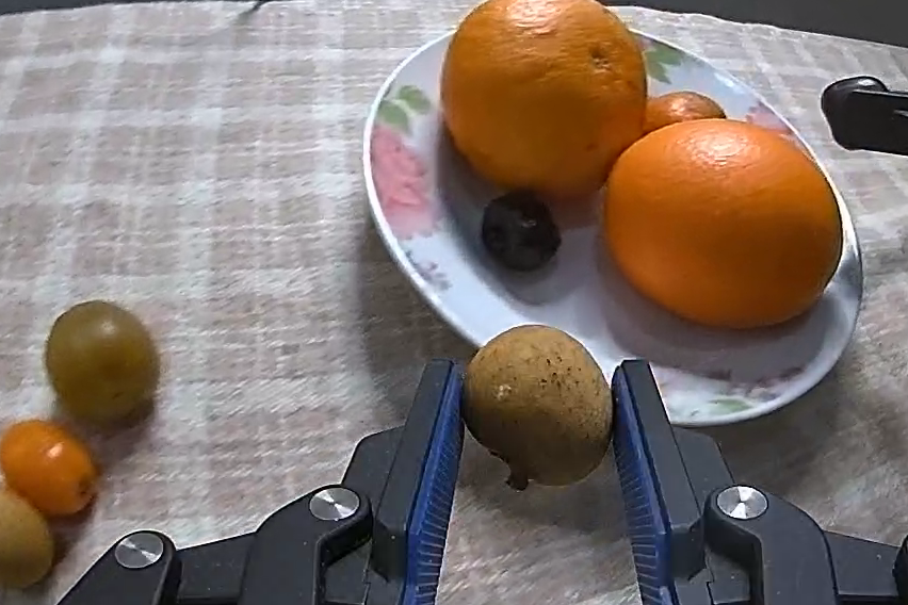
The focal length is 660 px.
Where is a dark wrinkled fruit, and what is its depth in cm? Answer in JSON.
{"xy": [520, 229], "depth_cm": 19.9}
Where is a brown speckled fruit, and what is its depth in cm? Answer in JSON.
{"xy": [538, 396], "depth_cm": 10.6}
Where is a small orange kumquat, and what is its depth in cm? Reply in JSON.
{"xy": [48, 465], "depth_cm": 11.7}
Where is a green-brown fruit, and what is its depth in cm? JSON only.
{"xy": [101, 362], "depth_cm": 13.4}
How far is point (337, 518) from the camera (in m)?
0.07
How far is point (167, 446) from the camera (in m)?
0.15
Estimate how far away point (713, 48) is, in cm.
35.8
